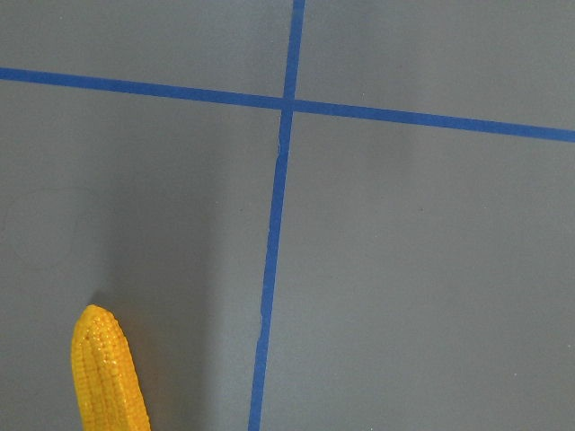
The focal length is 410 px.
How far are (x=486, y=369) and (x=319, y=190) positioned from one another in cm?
22.0

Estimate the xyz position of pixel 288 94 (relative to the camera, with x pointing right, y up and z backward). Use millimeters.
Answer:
(1, 102, -356)

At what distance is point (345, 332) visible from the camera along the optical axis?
365mm

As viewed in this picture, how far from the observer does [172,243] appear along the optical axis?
1.171 feet

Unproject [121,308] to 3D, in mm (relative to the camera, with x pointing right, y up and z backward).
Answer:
(-143, -82, -358)

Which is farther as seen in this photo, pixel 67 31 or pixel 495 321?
pixel 495 321

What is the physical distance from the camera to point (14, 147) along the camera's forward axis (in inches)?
13.74

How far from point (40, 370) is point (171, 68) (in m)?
0.283

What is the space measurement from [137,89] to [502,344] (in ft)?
1.280

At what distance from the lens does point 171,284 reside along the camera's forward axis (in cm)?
35.8

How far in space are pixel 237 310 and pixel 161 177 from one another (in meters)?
0.132

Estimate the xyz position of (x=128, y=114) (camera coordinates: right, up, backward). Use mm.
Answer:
(-135, 84, -351)

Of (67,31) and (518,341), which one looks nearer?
(67,31)

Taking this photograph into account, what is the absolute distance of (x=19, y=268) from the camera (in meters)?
0.353

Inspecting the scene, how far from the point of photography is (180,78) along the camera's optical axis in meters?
0.352

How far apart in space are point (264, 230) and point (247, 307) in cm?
6.9

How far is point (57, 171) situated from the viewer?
13.82 inches

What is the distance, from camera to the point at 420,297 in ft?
1.202

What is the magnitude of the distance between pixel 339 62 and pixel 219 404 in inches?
12.41

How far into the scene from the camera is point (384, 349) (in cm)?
36.7
